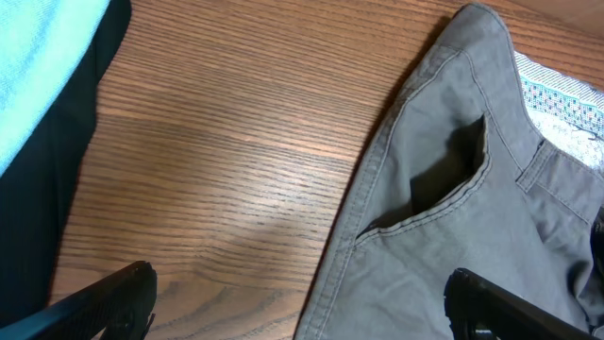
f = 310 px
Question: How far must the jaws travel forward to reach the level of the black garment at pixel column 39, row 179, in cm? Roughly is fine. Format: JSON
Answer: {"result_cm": 6}

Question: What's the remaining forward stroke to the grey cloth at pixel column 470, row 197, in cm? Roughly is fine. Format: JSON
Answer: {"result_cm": 12}

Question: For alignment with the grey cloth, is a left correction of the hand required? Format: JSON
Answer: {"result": false}

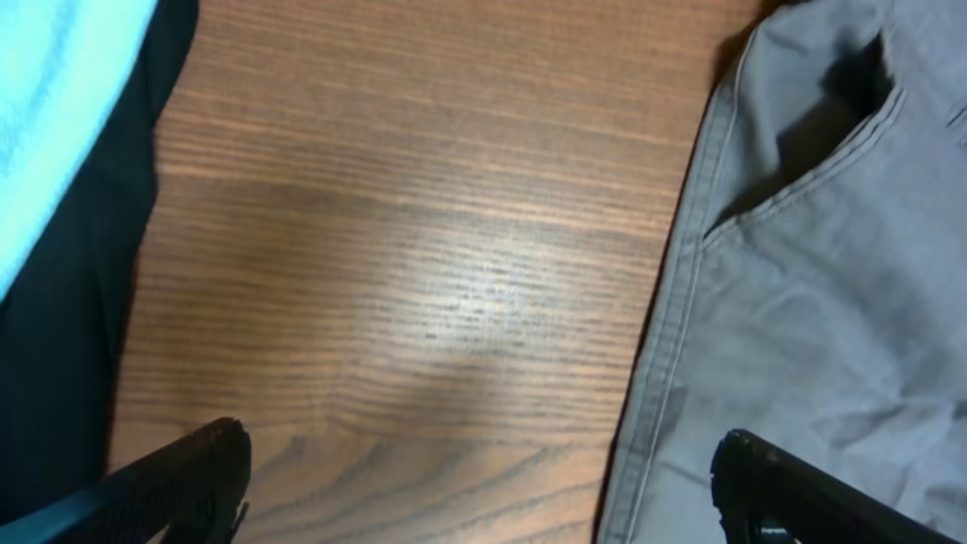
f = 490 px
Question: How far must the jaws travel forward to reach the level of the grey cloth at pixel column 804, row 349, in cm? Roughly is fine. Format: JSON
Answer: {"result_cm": 12}

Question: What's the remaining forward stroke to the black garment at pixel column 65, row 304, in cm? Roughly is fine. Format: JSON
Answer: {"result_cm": 6}

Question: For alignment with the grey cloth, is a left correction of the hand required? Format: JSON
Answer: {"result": false}

